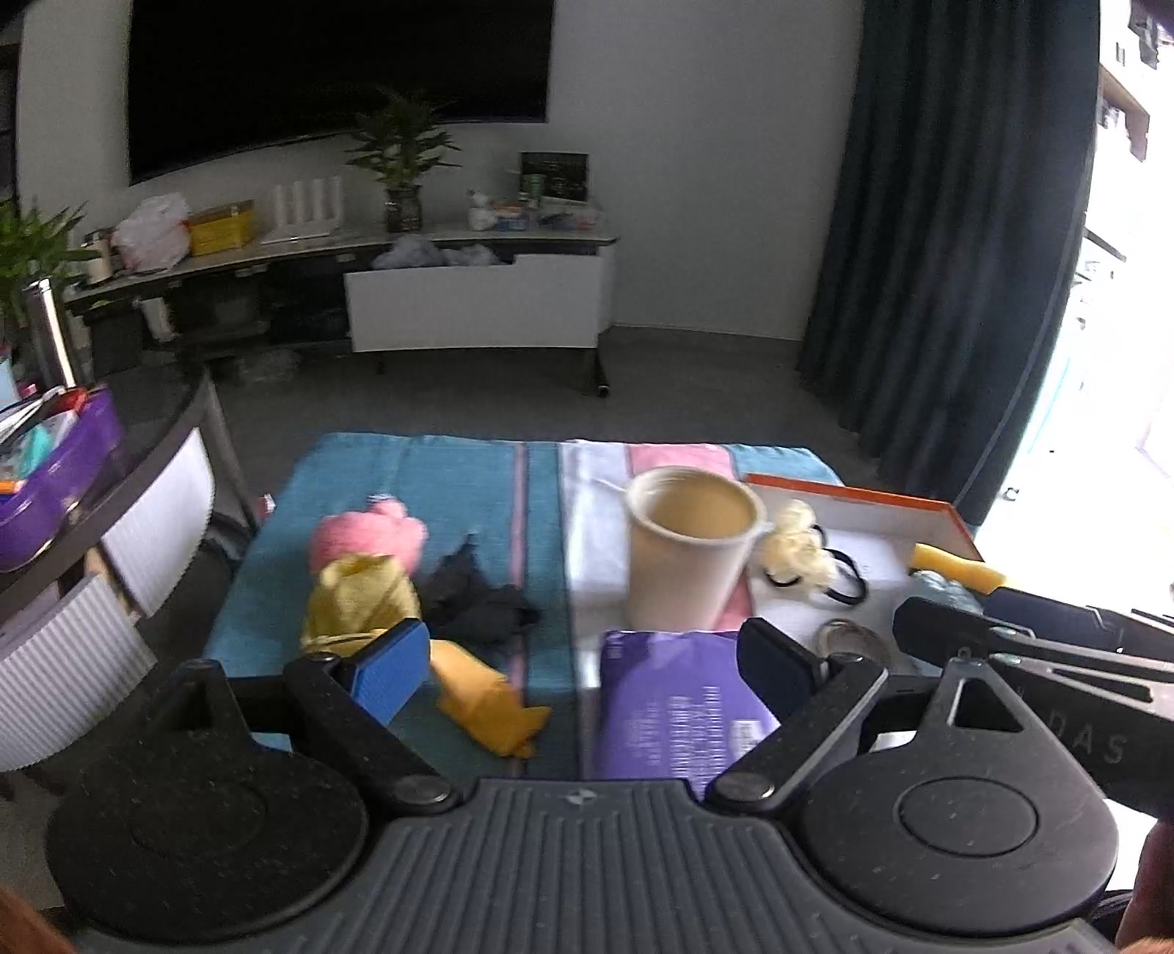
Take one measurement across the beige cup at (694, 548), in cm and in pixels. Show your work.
True span ~ 7.3 cm
Endpoints: (629, 548), (752, 549)
Span in the image = sqrt((752 - 629)**2 + (549 - 548)**2) = 123 px
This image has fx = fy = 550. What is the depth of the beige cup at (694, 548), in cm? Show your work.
Distance = focal length * true span / span in the image = 550 * 7.3 / 123 = 32.6 cm
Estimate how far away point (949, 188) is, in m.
0.829
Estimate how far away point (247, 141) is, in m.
1.049
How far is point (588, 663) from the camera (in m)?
0.351
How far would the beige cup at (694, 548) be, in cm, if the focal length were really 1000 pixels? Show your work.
Distance = focal length * true span / span in the image = 1000 * 7.3 / 123 = 59.3 cm
